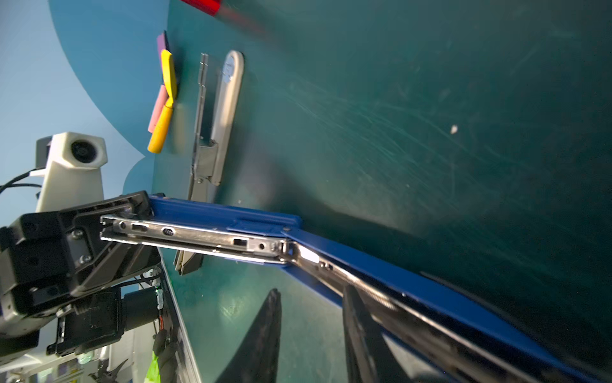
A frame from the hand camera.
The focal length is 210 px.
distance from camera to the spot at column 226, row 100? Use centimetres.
About 25 cm
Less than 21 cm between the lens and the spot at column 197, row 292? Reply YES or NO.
NO
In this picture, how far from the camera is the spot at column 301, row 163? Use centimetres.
About 17 cm
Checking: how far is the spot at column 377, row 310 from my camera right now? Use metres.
About 0.10 m
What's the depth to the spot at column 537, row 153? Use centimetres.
About 8 cm
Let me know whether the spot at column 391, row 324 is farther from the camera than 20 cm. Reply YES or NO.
NO
